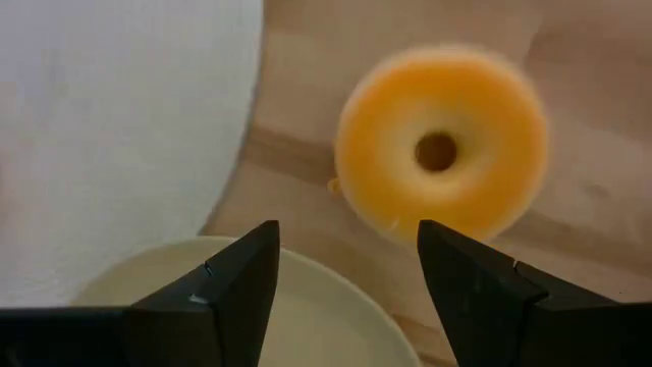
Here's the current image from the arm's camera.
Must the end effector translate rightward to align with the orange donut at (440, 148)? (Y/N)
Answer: Y
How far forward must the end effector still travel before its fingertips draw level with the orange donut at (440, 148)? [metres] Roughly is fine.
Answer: 0.04m
